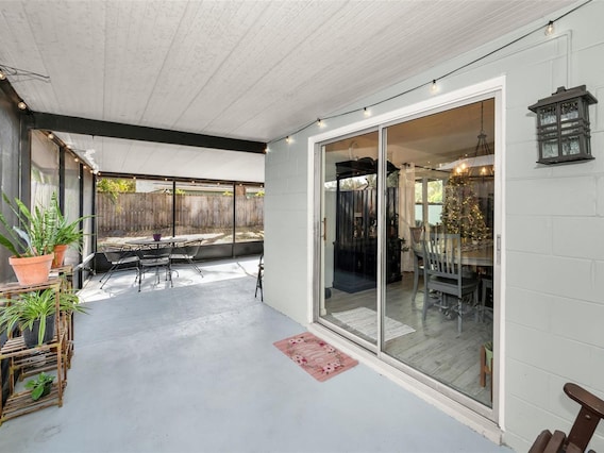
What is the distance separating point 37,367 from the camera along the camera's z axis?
2.47 metres

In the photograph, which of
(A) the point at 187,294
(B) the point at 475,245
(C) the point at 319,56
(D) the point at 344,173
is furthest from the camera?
(A) the point at 187,294

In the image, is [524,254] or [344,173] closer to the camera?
[524,254]

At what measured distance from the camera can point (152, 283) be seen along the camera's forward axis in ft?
17.3

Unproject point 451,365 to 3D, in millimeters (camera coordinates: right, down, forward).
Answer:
(1220, 1132, 2378)

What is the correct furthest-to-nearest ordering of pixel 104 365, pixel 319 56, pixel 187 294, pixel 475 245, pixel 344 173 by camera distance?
pixel 187 294, pixel 344 173, pixel 475 245, pixel 104 365, pixel 319 56

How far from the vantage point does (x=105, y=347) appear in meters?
2.85

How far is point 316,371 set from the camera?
240cm

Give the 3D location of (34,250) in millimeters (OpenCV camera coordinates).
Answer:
(-1837, 165, 2050)

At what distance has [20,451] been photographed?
1.63 meters

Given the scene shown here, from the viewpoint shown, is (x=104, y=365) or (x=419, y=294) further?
(x=419, y=294)

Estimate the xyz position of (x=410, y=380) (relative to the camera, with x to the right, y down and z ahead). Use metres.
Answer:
(0.82, 1.16, 2.20)

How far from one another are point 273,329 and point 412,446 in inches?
74.1

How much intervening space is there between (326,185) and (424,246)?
1.32m

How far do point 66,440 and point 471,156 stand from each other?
4443mm

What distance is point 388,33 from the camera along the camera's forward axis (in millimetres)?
1614

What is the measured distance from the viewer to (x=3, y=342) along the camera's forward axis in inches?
86.8

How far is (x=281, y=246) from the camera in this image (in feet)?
12.4

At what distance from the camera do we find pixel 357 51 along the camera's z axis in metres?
1.81

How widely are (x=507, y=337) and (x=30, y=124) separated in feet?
13.8

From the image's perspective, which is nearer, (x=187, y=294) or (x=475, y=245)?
(x=475, y=245)

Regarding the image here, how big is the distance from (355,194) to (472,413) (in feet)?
9.07

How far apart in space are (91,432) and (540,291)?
2663mm
